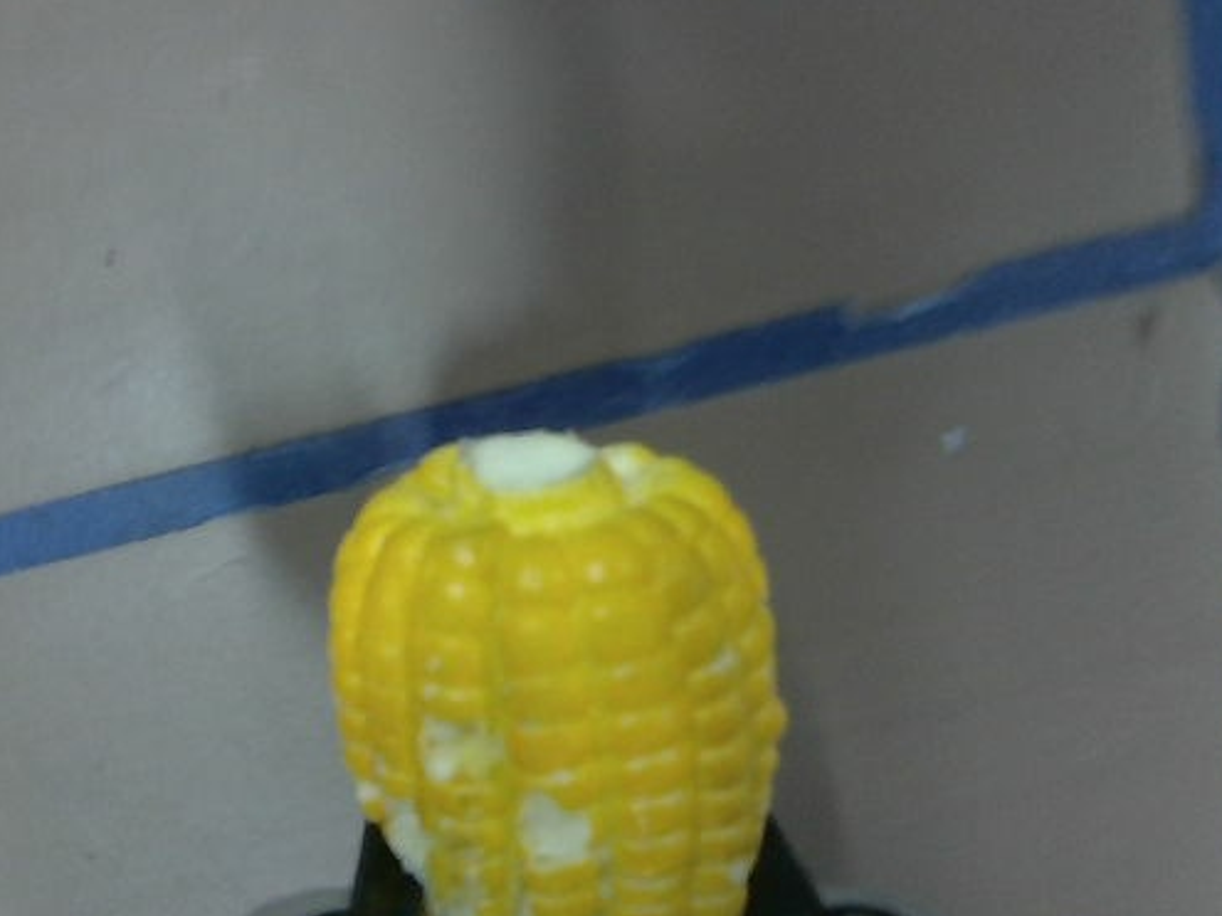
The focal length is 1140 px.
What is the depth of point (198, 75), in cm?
17.2
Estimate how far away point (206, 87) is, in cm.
17.2
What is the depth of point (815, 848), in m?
0.204
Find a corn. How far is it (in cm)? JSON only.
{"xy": [559, 709], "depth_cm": 11.2}
